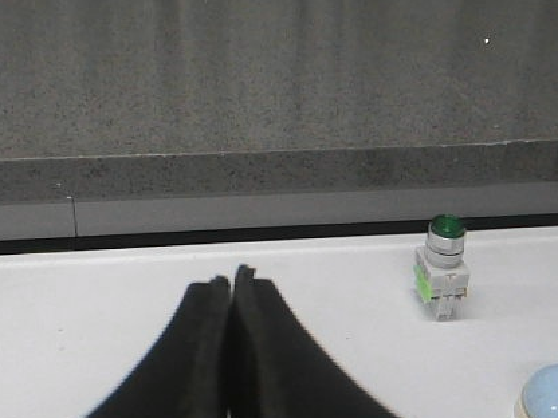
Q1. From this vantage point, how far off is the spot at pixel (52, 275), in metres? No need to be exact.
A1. 0.54 m.

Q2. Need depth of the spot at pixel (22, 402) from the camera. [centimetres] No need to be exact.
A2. 44 cm.

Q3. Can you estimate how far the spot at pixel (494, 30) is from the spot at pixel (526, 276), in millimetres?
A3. 390 mm.

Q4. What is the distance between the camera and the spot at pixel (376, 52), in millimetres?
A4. 754 mm.

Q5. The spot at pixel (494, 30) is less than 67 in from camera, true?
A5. Yes.

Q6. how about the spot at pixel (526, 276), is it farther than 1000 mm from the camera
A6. No.

